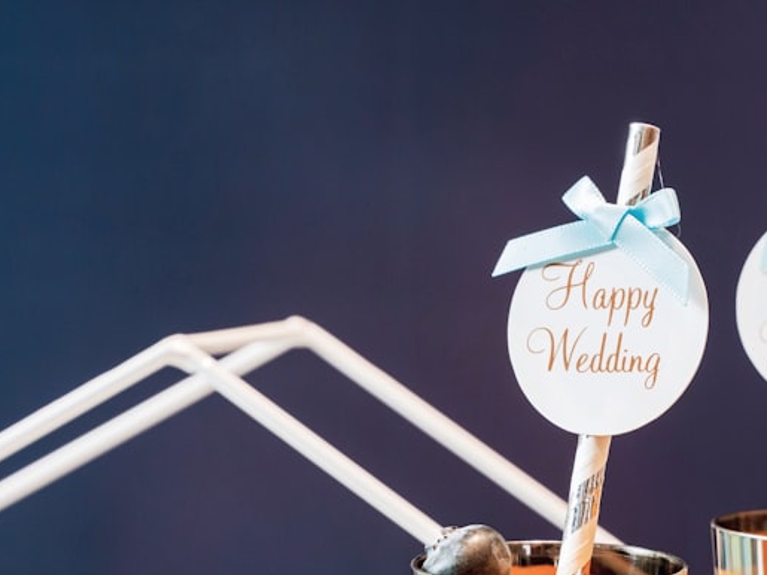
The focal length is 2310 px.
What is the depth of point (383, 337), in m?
0.745
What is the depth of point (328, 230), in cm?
74.6
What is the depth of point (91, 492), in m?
0.784
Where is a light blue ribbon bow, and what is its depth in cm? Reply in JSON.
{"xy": [608, 234], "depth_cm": 43.4}
